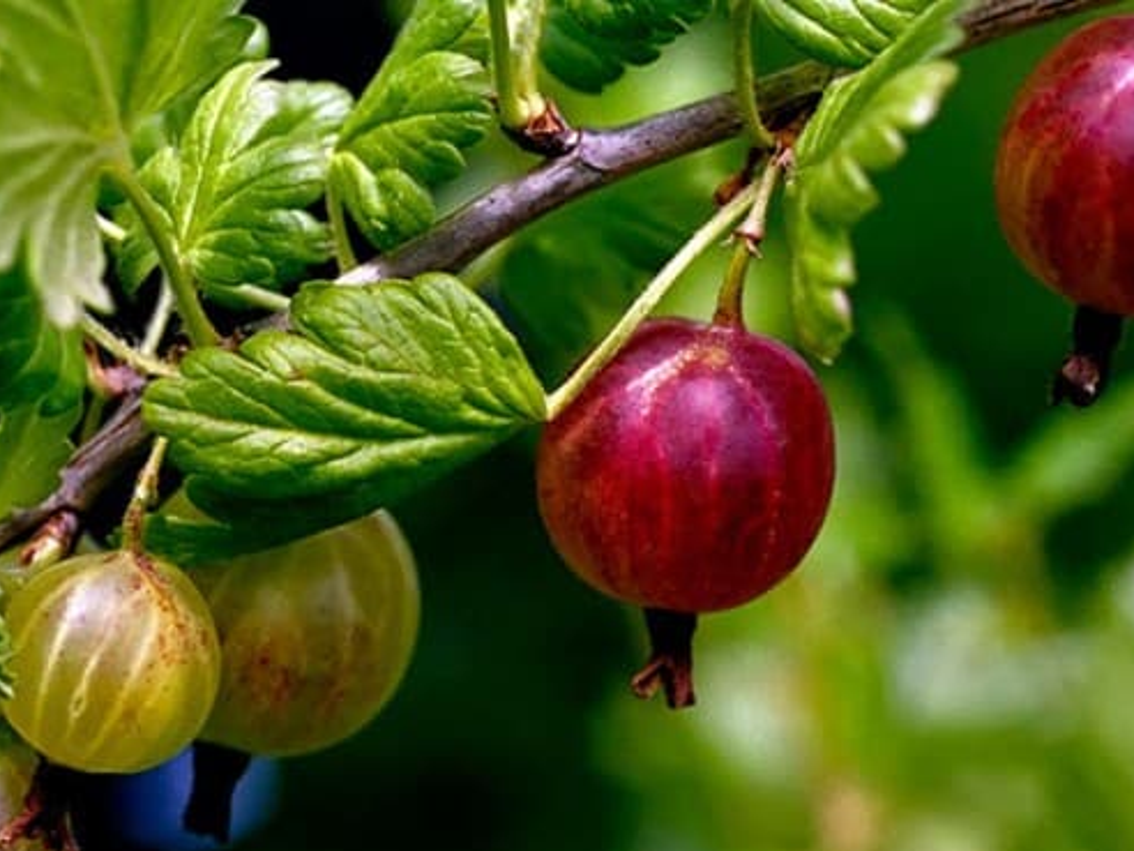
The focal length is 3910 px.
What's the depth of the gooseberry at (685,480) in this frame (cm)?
22.8 centimeters

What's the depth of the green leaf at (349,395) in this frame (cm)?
23.1 centimeters

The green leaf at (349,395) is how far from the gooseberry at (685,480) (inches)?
0.8 inches

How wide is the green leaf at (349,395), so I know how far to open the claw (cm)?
1.3 centimeters

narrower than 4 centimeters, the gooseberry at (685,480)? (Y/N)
Y

